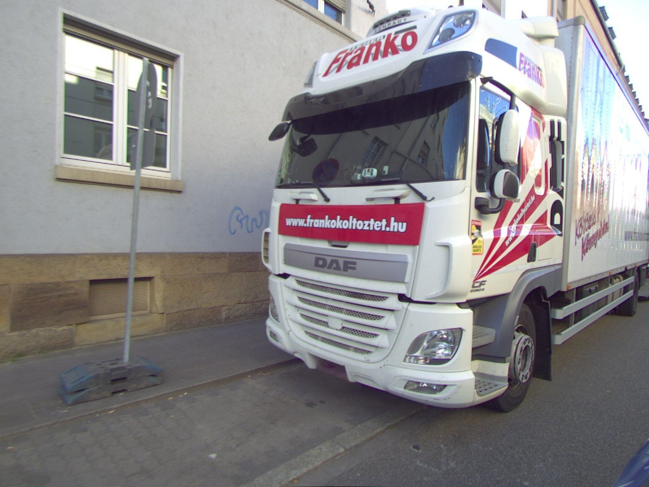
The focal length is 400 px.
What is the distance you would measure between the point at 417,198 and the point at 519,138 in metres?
0.90

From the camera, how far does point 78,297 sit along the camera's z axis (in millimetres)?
4974

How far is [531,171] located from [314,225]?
2.09 meters

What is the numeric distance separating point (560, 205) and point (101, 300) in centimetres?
566

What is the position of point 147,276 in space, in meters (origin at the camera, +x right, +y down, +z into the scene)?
(-2.46, 0.44, 5.73)

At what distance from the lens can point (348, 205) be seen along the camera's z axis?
11.4ft

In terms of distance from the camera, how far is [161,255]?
5692 millimetres

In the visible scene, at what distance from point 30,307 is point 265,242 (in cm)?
278

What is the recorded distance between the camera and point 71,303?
4931 mm

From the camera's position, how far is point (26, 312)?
182 inches

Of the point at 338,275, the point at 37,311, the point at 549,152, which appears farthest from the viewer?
the point at 37,311

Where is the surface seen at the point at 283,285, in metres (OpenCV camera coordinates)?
(-0.41, 0.41, 4.10)

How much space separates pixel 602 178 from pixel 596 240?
813 mm

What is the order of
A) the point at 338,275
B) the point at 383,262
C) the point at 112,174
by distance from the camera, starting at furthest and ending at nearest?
the point at 112,174, the point at 338,275, the point at 383,262

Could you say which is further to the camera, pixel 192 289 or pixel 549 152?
pixel 192 289

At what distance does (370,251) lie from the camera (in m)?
3.28

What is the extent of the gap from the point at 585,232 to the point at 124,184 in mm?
5833

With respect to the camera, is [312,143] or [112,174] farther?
[112,174]

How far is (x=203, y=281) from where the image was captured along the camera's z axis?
615 cm

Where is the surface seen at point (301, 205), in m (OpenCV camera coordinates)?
(-0.22, -0.35, 3.91)

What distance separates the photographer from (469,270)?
285 cm

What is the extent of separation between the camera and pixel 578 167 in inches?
170
